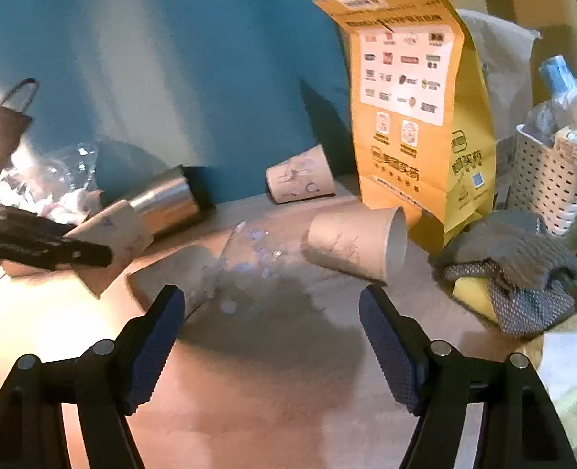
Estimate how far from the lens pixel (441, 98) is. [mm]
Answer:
About 187 millimeters
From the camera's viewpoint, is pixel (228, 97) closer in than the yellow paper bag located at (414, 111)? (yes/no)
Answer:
No
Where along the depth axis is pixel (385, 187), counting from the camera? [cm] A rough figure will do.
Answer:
About 31 centimeters
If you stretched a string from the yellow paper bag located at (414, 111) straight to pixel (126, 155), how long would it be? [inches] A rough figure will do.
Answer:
About 17 inches
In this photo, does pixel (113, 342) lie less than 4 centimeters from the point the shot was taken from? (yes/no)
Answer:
No
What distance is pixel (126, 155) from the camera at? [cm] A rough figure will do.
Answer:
About 41 centimeters
